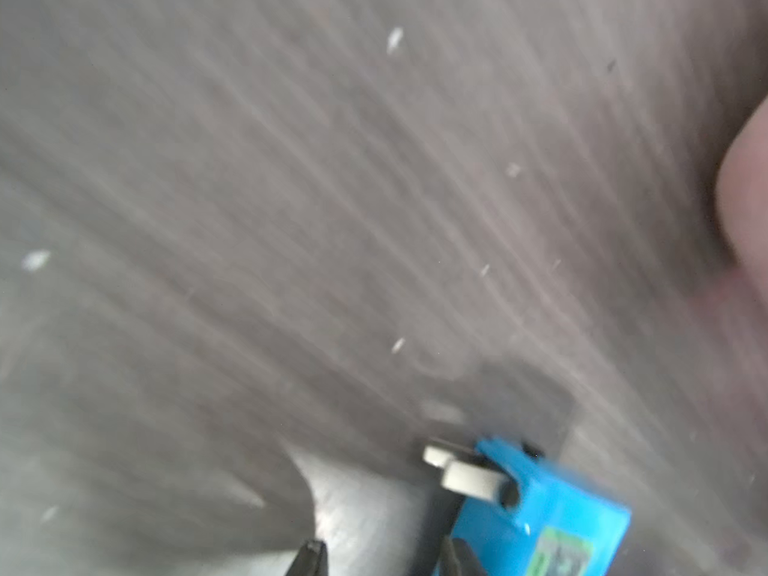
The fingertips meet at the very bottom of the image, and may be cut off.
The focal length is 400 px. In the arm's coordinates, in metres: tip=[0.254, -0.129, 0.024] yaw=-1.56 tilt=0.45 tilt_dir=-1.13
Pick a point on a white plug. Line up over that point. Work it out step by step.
White plug: pixel (464, 478)
Going straight down, the gripper lands at: (363, 533)
Error right in the picture ~ 0.020 m
Error up in the picture ~ 0.019 m
Picture right, in the arm's axes = (cos(yaw), sin(yaw)) = (cos(-1.56), sin(-1.56)) = (0.011, -1.000)
Picture up, in the arm's axes = (-sin(yaw), cos(yaw)) = (1.000, 0.011)
Move = error right * picture right + error up * picture up = 0.020 * (0.011, -1.000) + 0.019 * (1.000, 0.011) = (0.019, -0.020) m
Goal = tip + move = (0.254, -0.129) + (0.019, -0.020) = (0.273, -0.149) m
Length of the move = sqrt(0.019**2 + (-0.020)**2) = 0.028 m
Lined up before moving (within 0.02 m)? 0.028 >= 0.02, so no
